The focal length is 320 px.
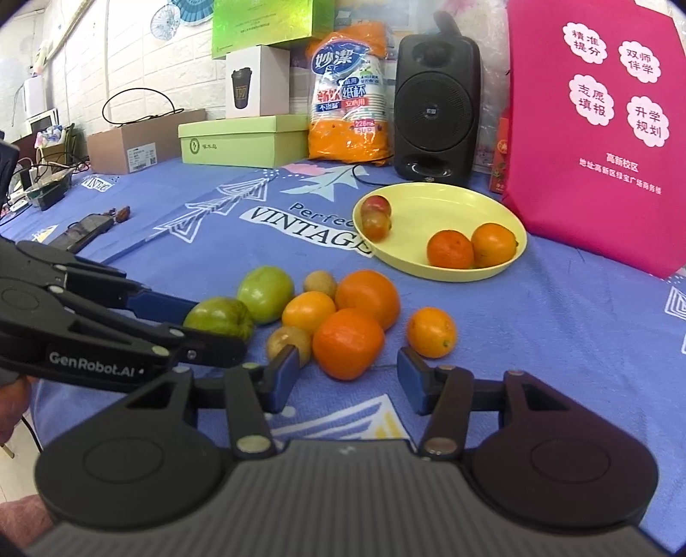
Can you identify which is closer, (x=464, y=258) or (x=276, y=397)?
(x=276, y=397)

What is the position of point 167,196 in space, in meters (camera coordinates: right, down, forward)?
(-0.286, -0.127, 0.446)

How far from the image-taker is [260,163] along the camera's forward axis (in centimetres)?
53.1

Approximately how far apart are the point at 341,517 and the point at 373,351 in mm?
128

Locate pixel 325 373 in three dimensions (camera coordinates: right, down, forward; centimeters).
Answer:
(-1.2, 5.7, 17.9)

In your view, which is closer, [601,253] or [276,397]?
[276,397]

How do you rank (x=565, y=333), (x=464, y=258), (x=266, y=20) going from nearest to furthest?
(x=565, y=333) < (x=464, y=258) < (x=266, y=20)

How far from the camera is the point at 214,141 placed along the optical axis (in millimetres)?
560

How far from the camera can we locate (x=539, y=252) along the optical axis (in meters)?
0.291

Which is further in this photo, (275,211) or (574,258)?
(275,211)

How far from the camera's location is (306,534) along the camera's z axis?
35 millimetres

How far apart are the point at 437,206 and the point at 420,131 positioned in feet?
0.431

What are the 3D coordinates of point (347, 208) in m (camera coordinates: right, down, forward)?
(0.003, -0.082, 0.391)

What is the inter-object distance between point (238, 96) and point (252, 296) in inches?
20.71

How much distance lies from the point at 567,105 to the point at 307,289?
0.371 meters

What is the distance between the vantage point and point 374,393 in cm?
16.7

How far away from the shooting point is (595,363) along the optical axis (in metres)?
0.175

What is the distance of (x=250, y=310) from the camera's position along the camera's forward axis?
0.660ft

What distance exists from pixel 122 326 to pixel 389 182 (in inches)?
16.51

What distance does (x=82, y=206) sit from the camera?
0.465m

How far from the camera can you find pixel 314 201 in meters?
0.406

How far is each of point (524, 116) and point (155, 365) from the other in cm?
40.3

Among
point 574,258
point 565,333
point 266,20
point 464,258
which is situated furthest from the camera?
point 266,20
